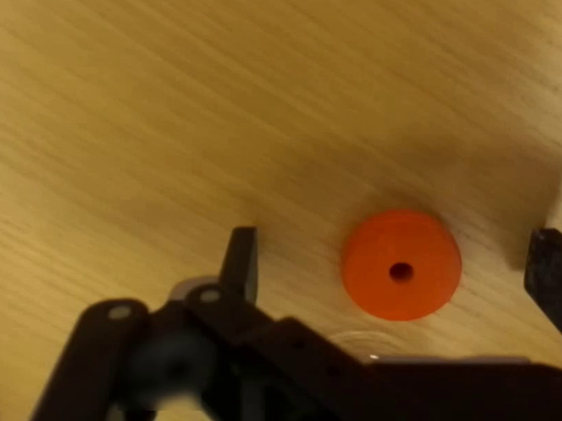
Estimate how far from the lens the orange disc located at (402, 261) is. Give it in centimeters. about 15.3 cm
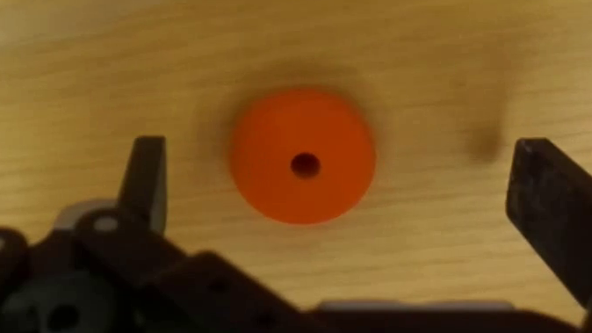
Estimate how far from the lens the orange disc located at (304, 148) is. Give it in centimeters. about 16.5 cm
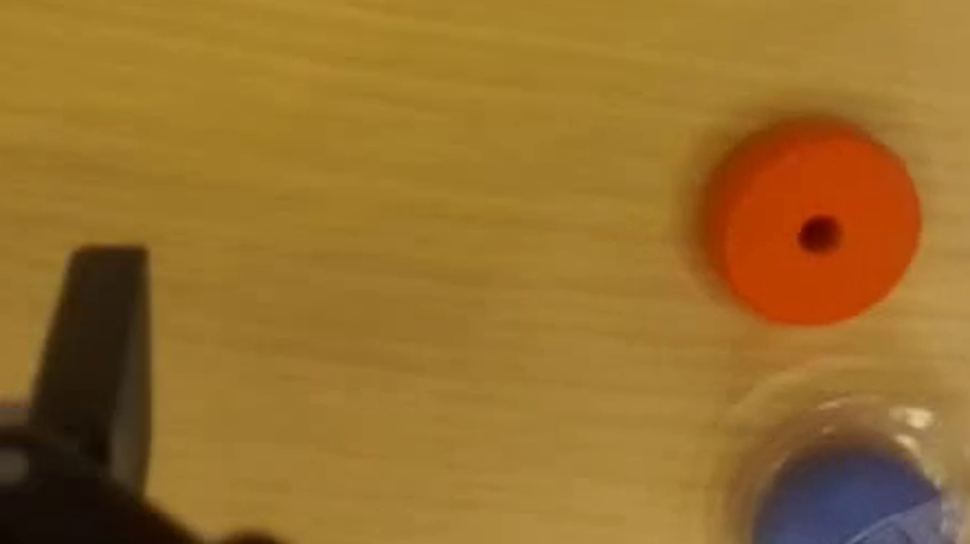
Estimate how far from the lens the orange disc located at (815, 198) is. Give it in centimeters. about 27.9 cm
